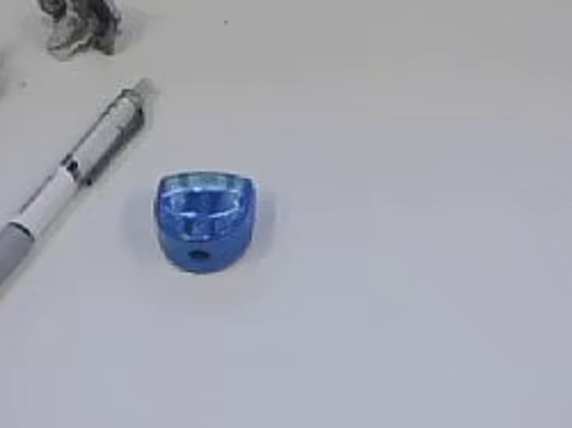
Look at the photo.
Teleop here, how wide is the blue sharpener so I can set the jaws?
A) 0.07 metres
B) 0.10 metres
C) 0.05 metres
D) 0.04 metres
D) 0.04 metres
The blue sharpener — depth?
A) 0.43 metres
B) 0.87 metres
A) 0.43 metres
